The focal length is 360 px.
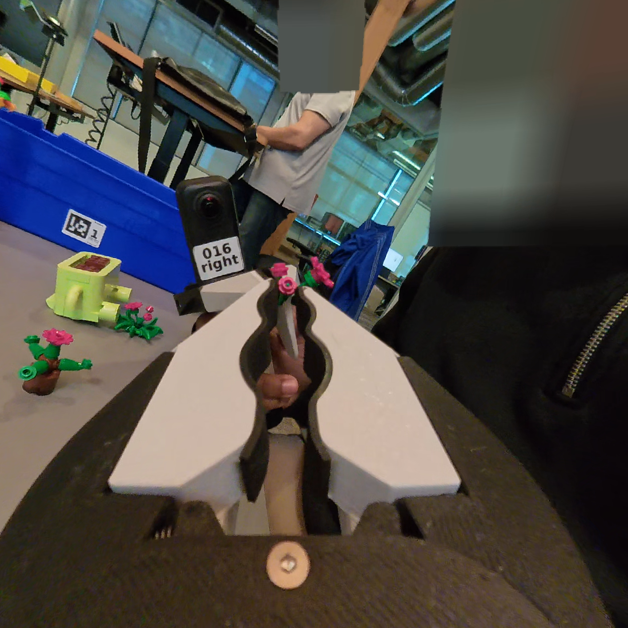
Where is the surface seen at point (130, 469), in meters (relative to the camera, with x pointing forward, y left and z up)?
(0.064, 0.034, -0.029)

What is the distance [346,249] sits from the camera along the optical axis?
2099 millimetres

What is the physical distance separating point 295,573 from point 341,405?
3.5 cm

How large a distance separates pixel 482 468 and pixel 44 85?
515.7 centimetres

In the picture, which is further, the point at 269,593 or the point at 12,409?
the point at 12,409

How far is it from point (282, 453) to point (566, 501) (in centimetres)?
18.5

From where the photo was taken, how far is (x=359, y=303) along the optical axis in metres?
1.992

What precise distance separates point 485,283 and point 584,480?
0.482 feet

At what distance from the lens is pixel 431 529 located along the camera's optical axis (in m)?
0.059

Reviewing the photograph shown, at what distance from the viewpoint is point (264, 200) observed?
184.5cm

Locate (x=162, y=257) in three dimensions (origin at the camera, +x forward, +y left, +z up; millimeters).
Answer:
(433, 189, 69)

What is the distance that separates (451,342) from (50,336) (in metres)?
0.275

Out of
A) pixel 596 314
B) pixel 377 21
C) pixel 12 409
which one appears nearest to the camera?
pixel 12 409

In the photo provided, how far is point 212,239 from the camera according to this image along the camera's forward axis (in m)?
0.293

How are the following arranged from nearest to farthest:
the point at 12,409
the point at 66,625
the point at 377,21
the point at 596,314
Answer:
the point at 66,625 → the point at 12,409 → the point at 596,314 → the point at 377,21

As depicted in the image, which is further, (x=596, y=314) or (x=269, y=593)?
(x=596, y=314)

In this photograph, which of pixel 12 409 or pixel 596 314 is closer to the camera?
pixel 12 409

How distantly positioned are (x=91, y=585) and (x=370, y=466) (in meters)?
0.047

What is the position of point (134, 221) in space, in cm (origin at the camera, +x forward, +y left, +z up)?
(40.8, 21.1, 10.8)

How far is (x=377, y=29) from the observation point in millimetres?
2602

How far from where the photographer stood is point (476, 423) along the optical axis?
7.8 centimetres

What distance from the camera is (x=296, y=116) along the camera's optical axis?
1796 mm

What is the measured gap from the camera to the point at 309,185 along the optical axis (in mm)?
1878
